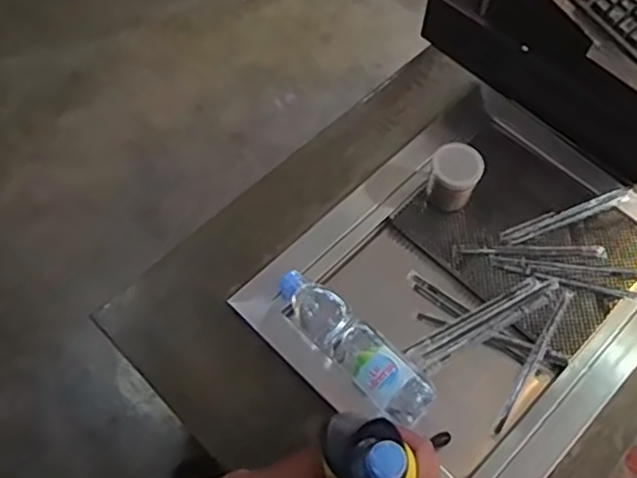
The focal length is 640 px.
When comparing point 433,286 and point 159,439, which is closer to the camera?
point 433,286

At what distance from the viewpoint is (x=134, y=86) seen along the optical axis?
2.345 m

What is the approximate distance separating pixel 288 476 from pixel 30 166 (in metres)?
1.929

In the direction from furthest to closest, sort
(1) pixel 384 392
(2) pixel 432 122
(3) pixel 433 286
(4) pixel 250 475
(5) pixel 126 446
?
(5) pixel 126 446, (2) pixel 432 122, (3) pixel 433 286, (1) pixel 384 392, (4) pixel 250 475

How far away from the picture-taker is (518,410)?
81.7cm

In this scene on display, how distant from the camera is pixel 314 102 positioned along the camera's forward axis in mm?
2203

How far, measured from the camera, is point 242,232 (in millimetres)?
917

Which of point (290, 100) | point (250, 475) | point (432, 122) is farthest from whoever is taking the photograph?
point (290, 100)

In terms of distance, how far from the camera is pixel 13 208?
2189mm

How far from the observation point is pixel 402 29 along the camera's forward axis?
91.56 inches

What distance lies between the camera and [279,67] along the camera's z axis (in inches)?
90.56

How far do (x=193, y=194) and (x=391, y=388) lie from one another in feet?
4.937

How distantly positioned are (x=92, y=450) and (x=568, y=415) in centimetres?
135.8

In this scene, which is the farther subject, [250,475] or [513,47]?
[513,47]

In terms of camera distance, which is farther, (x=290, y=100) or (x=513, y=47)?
(x=290, y=100)

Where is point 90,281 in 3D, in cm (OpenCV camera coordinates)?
(-73.0, 13.7, 205.8)

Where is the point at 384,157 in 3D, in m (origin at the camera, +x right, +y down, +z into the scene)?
(0.100, -0.124, 0.980)

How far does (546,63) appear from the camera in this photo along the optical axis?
95.2cm

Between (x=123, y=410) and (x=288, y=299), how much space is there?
1092 mm

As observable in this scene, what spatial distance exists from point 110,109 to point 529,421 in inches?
76.78

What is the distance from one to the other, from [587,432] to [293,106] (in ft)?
5.378

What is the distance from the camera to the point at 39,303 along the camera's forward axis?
2.067m

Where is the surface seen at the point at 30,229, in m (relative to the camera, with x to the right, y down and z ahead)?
(-0.970, -0.031, 2.167)
